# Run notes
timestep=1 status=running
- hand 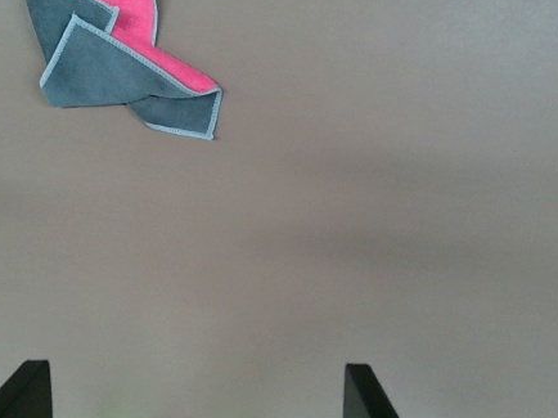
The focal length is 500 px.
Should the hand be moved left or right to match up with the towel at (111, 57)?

Left.

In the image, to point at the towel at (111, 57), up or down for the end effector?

Up.

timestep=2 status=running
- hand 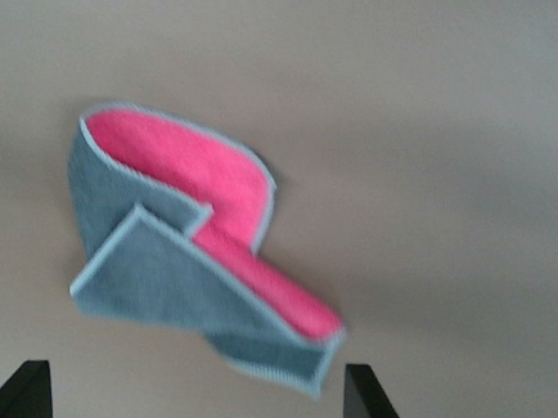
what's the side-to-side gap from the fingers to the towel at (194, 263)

1.4 cm to the left.

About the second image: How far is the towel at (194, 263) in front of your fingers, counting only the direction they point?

15.3 cm.

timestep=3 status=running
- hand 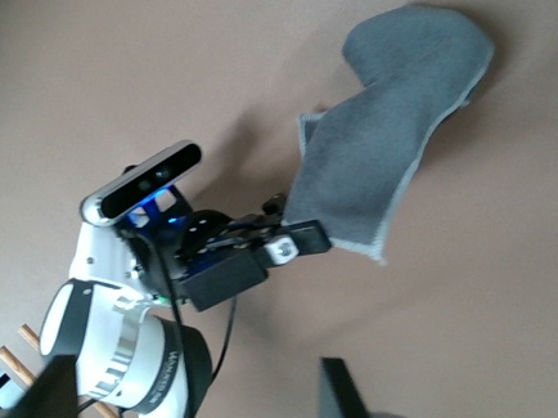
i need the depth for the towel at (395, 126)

33.9 cm.

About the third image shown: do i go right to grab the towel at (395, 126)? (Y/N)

Y.

